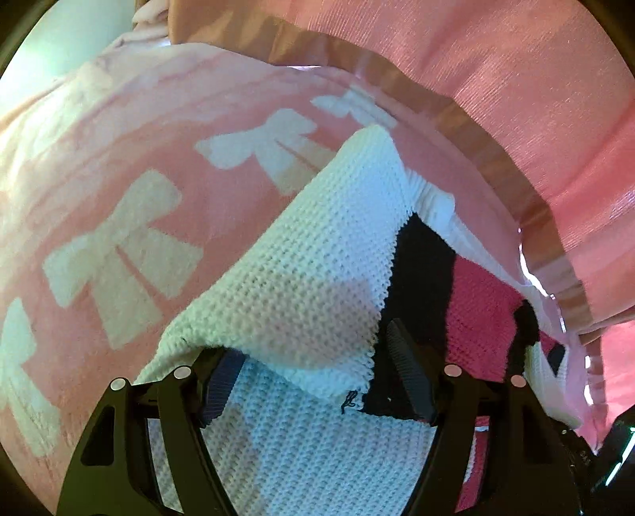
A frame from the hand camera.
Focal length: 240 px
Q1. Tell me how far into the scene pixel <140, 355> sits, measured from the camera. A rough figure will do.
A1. About 0.09 metres

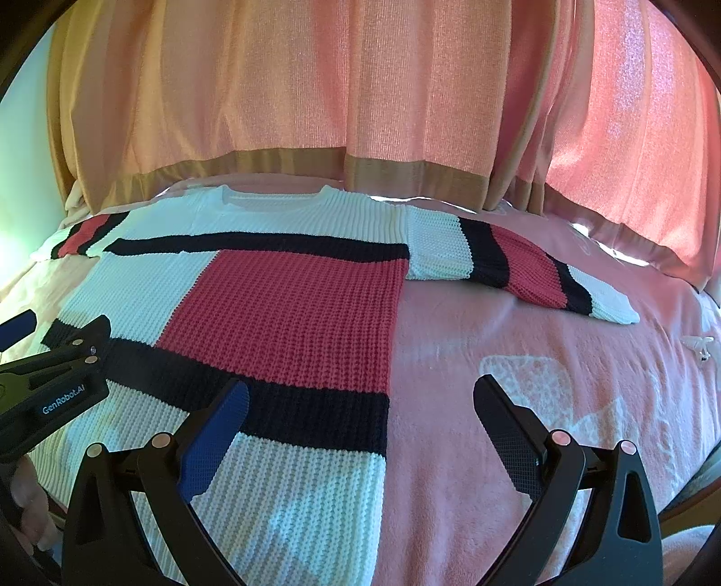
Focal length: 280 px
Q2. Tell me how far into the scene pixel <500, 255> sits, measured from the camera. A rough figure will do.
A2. About 0.32 metres

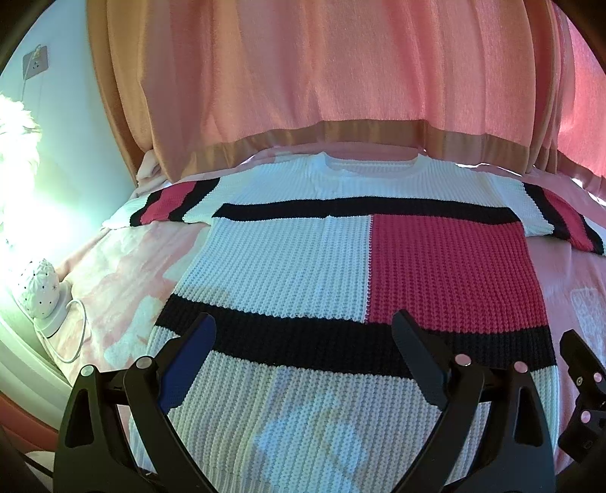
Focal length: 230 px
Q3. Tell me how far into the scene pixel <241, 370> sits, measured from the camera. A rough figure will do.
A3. About 0.16 metres

